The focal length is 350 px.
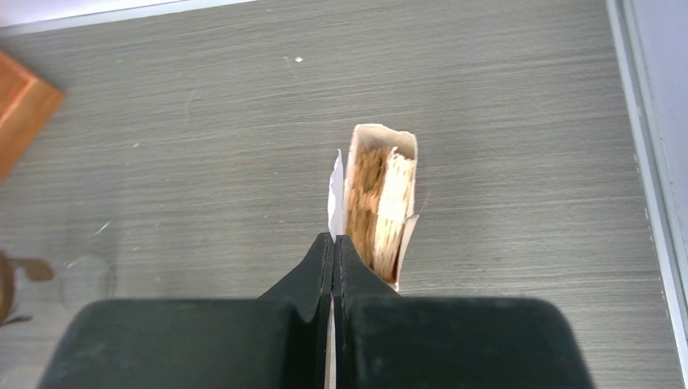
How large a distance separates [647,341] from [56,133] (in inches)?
31.51

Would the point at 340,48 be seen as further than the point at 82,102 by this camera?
No

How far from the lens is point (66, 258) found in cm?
48.0

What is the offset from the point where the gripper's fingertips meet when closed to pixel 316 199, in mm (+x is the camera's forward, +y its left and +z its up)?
(292, 26, 17)

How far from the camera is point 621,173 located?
0.392 m

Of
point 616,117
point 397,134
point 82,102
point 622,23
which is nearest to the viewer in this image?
point 397,134

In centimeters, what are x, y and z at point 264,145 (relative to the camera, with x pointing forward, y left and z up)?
(46.7, 9.9, 7.1)

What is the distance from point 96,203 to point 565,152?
2.015 ft

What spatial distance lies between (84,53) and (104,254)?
32.3 centimetres

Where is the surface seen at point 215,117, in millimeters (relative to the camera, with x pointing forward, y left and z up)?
(487, 173, 114)

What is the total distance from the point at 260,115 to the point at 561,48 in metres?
0.393

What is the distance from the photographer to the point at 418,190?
0.424 m

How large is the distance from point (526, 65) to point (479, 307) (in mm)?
489

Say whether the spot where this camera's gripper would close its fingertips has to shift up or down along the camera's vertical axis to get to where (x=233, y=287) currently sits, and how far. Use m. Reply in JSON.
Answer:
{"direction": "down", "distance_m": 0.092}

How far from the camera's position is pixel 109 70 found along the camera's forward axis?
1.740 ft

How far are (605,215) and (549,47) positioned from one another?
0.215 m

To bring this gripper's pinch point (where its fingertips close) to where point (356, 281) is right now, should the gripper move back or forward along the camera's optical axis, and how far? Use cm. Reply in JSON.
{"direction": "back", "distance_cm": 5.8}

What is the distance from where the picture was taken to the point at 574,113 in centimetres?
41.3

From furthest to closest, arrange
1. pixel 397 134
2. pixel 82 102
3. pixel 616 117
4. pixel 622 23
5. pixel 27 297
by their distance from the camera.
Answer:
pixel 82 102
pixel 27 297
pixel 622 23
pixel 616 117
pixel 397 134

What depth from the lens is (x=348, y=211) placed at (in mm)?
309

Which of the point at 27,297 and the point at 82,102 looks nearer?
the point at 27,297

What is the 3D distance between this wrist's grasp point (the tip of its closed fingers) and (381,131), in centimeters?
18.7

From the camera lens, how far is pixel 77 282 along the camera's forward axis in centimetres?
47.0

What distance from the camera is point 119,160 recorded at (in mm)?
497

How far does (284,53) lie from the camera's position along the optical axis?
0.489m

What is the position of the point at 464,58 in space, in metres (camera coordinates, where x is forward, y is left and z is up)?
(0.447, -0.160, 0.180)
